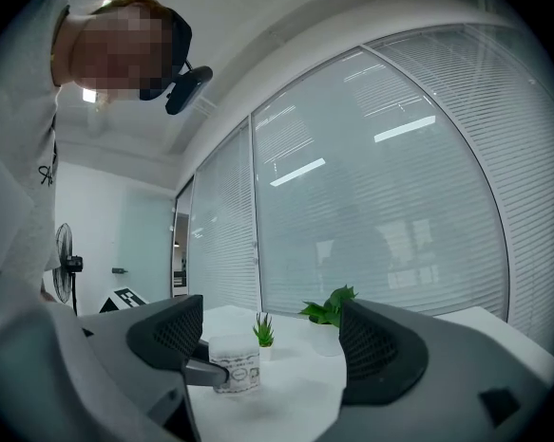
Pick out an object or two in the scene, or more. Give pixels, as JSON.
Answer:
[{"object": "container", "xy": [235, 362]}, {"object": "fan", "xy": [64, 263]}]

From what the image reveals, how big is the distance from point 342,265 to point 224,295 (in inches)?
31.09

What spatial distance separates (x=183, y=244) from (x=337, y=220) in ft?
7.465

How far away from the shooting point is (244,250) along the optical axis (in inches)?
32.83

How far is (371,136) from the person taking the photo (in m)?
0.509

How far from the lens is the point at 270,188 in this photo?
806 millimetres

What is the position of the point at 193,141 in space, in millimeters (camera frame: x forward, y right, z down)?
(2078, -1408, -1380)

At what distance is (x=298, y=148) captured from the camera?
734 mm

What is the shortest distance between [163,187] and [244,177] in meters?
1.982

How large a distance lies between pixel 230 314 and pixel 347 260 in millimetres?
607

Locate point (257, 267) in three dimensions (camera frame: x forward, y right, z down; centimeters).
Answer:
(73.5, -10.0, 25.0)

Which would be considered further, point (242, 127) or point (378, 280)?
point (242, 127)

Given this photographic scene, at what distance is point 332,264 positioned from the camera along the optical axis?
0.533 m

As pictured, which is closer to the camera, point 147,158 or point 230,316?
point 230,316

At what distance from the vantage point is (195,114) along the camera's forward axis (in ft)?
5.952

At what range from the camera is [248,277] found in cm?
77.2

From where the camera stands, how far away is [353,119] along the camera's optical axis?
1.860 ft

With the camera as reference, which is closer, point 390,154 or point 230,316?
point 390,154
